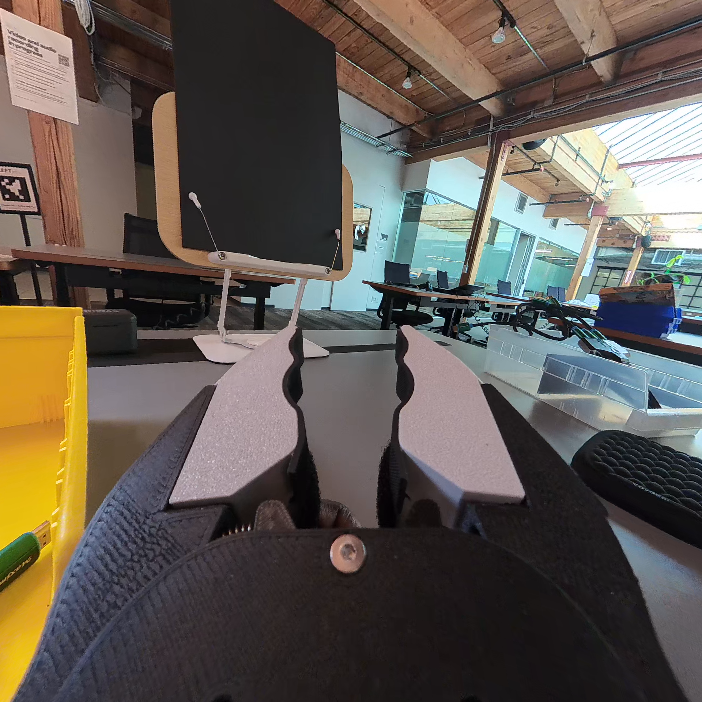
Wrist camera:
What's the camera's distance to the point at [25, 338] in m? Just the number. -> 0.24
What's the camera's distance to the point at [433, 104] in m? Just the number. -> 4.59
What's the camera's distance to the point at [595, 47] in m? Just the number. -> 2.83
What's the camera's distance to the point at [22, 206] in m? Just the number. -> 1.99
